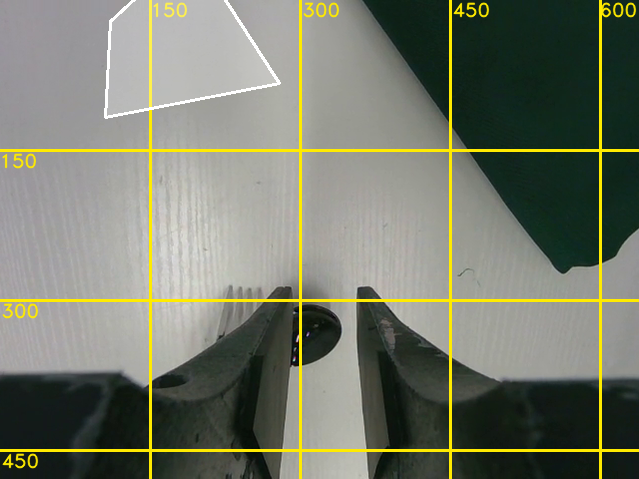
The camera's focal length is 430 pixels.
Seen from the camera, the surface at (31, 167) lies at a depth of 234 mm.
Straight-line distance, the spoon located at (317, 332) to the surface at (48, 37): 210 mm.
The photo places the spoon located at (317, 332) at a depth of 252 mm.
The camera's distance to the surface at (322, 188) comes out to 251 mm.
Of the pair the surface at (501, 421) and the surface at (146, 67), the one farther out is the surface at (146, 67).
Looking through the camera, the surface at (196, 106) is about 234 mm away.
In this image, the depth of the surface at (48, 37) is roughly 220 mm.
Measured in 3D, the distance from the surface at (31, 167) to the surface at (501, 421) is 268 mm.
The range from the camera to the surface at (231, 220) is 251 mm.
